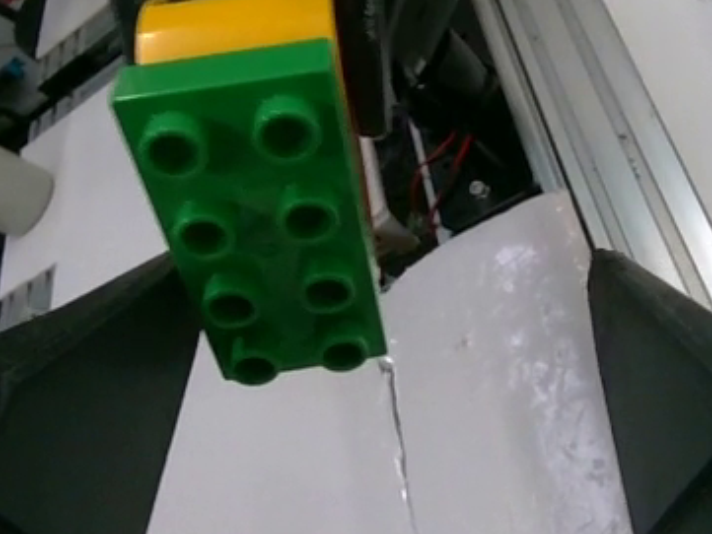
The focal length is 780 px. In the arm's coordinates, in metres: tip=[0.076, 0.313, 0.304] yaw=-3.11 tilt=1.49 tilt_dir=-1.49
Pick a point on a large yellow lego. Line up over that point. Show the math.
Large yellow lego: at (294, 14)
Going straight down, the gripper lands at: (393, 266)
Offset right in the picture ≈ 0.011 m (as if seen from straight overhead; perspective puts the point's pixel left of the landing spot)
Offset up in the picture ≈ 0.023 m
Picture right, in the arm's axes = (cos(yaw), sin(yaw)) = (cos(-3.11), sin(-3.11)) = (-1.000, -0.032)
Picture up, in the arm's axes = (-sin(yaw), cos(yaw)) = (0.032, -1.000)
Move = offset right * picture right + offset up * picture up = 0.011 * (-1.000, -0.032) + 0.023 * (0.032, -1.000) = (-0.010, -0.023) m
Target = tip + move = (0.076, 0.313) + (-0.010, -0.023) = (0.066, 0.290) m
Distance to move = sqrt((-0.010)^2 + (-0.023)^2) = 0.025 m
Already lined up (within 0.02 m)? 0.025 >= 0.02, so no
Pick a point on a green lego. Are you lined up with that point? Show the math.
Green lego: at (241, 144)
Going straight down, the gripper lands at: (393, 266)
Offset right in the picture ≈ 0.006 m (as if seen from straight overhead; perspective puts the point's pixel left of the landing spot)
Offset up in the picture ≈ -0.003 m
Picture right, in the arm's axes = (cos(yaw), sin(yaw)) = (cos(-3.11), sin(-3.11)) = (-1.000, -0.032)
Picture up, in the arm's axes = (-sin(yaw), cos(yaw)) = (0.032, -1.000)
Move = offset right * picture right + offset up * picture up = 0.006 * (-1.000, -0.032) + (-0.003) * (0.032, -1.000) = (-0.006, 0.003) m
Target = tip + move = (0.076, 0.313) + (-0.006, 0.003) = (0.070, 0.316) m
Distance to move = sqrt((-0.006)^2 + 0.003^2) = 0.007 m
Lined up (within 0.02 m)? 0.007 < 0.02, so yes
